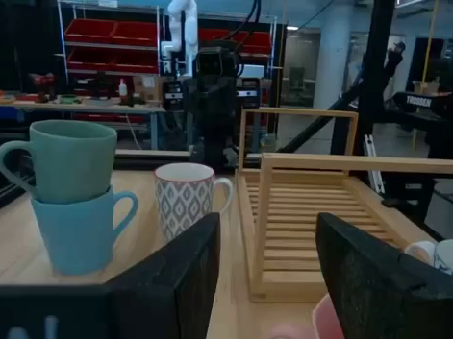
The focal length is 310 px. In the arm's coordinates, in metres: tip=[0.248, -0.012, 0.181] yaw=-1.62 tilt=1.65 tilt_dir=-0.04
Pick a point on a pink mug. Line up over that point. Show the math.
Pink mug: at (325, 326)
Spot straight below the gripper: below the picture
Gap right in the picture ≈ 0.057 m
Gap up in the picture ≈ 0.092 m
Picture right, in the arm's axes = (cos(yaw), sin(yaw)) = (cos(-1.62), sin(-1.62)) = (-0.049, -0.999)
Picture up, in the arm's axes = (-sin(yaw), cos(yaw)) = (0.999, -0.049)
Move = gap right × picture right + gap up × picture up = 0.057 × (-0.049, -0.999) + 0.092 × (0.999, -0.049) = (0.089, -0.061) m
New position = tip + move = (0.248, -0.012) + (0.089, -0.061) = (0.337, -0.073) m
Length of the move = √(0.089² + (-0.061)²) = 0.108 m
Lined up before moving (within 0.02 m)? 0.108 ≥ 0.02, so no
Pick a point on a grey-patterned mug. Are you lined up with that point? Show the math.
Grey-patterned mug: at (187, 181)
Spot straight below the gripper: below the picture
Gap right in the picture ≈ -0.083 m
Gap up in the picture ≈ 0.286 m
Picture right, in the arm's axes = (cos(yaw), sin(yaw)) = (cos(-1.62), sin(-1.62)) = (-0.049, -0.999)
Picture up, in the arm's axes = (-sin(yaw), cos(yaw)) = (0.999, -0.049)
Move = gap right × picture right + gap up × picture up = -0.083 × (-0.049, -0.999) + 0.286 × (0.999, -0.049) = (0.290, 0.069) m
New position = tip + move = (0.248, -0.012) + (0.290, 0.069) = (0.538, 0.057) m
Length of the move = √(0.290² + 0.069²) = 0.298 m
Lined up (within 0.02 m)? 0.298 ≥ 0.02, so no
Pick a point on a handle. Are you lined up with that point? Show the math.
Handle: at (15, 144)
Spot straight below the gripper: below the picture
Gap right in the picture ≈ -0.249 m
Gap up in the picture ≈ 0.216 m
Picture right, in the arm's axes = (cos(yaw), sin(yaw)) = (cos(-1.62), sin(-1.62)) = (-0.049, -0.999)
Picture up, in the arm's axes = (-sin(yaw), cos(yaw)) = (0.999, -0.049)
Move = gap right × picture right + gap up × picture up = -0.249 × (-0.049, -0.999) + 0.216 × (0.999, -0.049) = (0.228, 0.238) m
New position = tip + move = (0.248, -0.012) + (0.228, 0.238) = (0.476, 0.226) m
Length of the move = √(0.228² + 0.238²) = 0.330 m
Lined up (within 0.02 m)? 0.330 ≥ 0.02, so no
